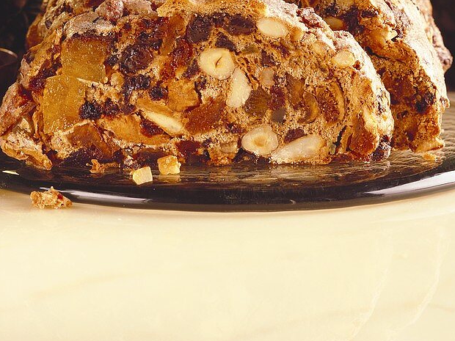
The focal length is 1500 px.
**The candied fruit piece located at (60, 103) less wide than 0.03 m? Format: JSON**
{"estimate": true}

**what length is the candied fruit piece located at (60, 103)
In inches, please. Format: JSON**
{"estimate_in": 0.9}

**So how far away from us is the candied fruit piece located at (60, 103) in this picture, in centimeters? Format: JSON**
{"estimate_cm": 54.1}

